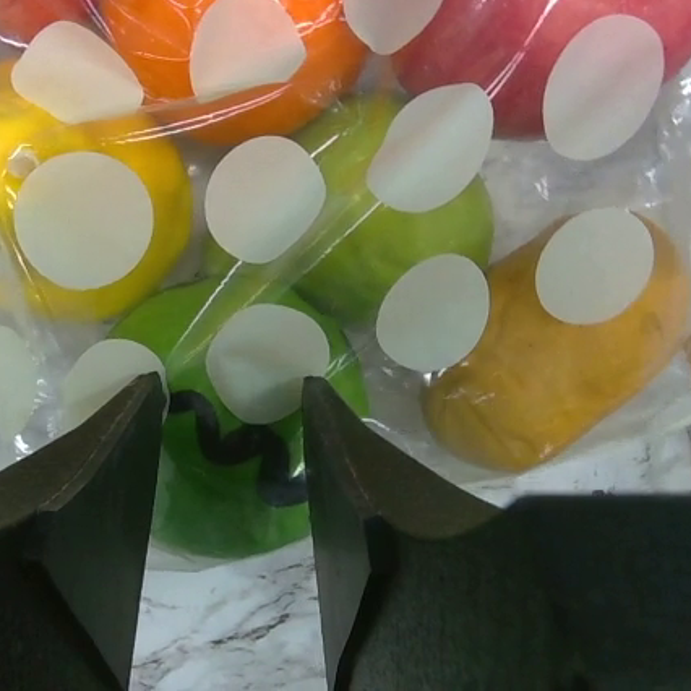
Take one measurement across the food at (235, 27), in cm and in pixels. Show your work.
Actual span ~ 5.3 cm
Opposite edges: (109, 30), (348, 26)
Span in pixels = sqrt((348 - 109)**2 + (30 - 26)**2) = 239 px
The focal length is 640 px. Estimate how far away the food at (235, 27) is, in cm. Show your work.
Depth = focal length * actual span / span in pixels = 640 * 5.3 / 239 = 14.2 cm
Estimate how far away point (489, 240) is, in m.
0.15
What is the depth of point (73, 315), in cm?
14.5
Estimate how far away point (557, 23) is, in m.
0.13
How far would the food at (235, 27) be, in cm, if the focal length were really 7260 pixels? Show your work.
Depth = focal length * actual span / span in pixels = 7260 * 5.3 / 239 = 161.0 cm
